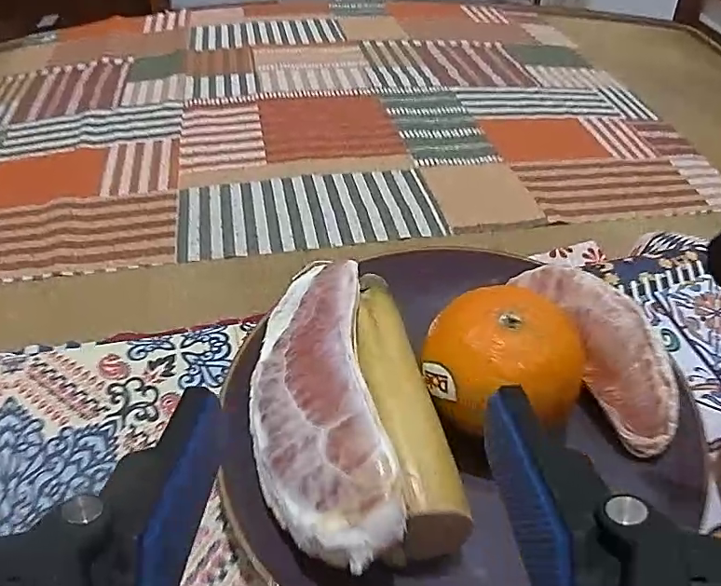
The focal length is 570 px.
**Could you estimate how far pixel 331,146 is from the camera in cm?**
About 72 centimeters.

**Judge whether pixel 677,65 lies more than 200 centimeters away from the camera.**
No.

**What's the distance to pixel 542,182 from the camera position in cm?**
About 70 centimeters.

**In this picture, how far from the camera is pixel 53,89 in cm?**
About 81 centimeters.

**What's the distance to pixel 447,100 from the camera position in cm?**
About 83 centimeters.

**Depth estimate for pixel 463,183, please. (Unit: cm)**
About 68 centimeters.

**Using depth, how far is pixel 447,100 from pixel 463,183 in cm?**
About 22 centimeters.

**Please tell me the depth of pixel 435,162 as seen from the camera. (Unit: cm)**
About 71 centimeters.

